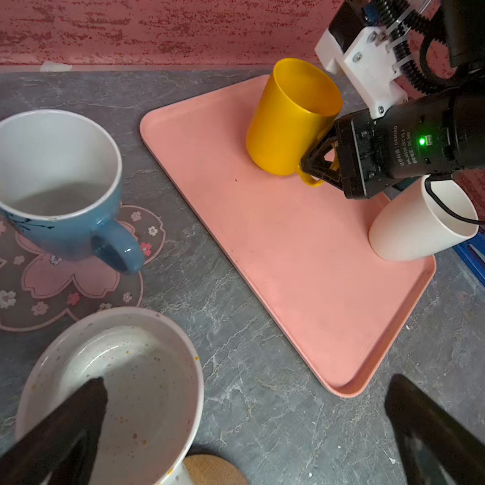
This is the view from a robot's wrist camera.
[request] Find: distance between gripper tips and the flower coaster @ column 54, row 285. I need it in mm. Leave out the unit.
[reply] 227
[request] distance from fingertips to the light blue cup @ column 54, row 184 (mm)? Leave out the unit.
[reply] 231
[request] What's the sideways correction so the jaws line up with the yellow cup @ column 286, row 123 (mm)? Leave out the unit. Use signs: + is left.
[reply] -45
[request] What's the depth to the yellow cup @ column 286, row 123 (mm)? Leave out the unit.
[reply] 292
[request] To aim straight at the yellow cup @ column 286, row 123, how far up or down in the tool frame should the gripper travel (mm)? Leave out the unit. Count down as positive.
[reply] -47
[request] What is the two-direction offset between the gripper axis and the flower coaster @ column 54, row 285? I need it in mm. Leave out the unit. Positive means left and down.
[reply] [165, 65]
